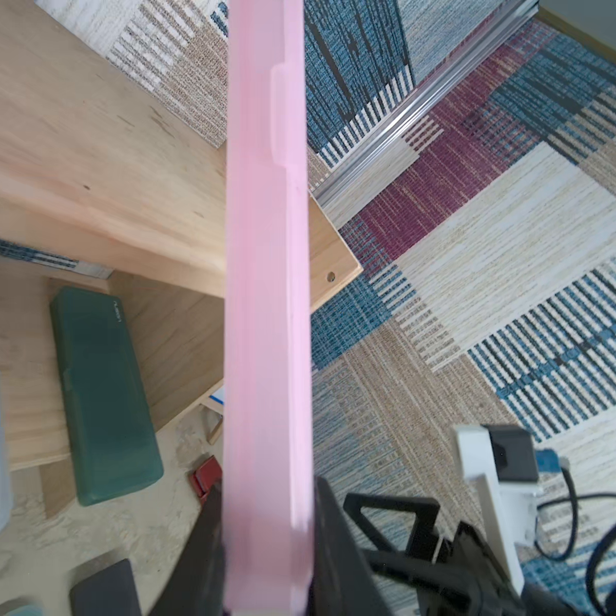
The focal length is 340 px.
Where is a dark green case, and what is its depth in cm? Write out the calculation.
Pixel: (109, 420)
Opposite edges: (92, 291), (122, 494)
Apparent size = sqrt((122 - 92)^2 + (494 - 291)^2) = 205 px
Actual size ≈ 19.4 cm
Distance = focal length * actual size / apparent size = 340 * 19.4 / 205 = 32.2 cm
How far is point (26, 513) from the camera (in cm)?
41.7
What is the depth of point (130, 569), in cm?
45.1
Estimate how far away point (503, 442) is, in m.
0.23
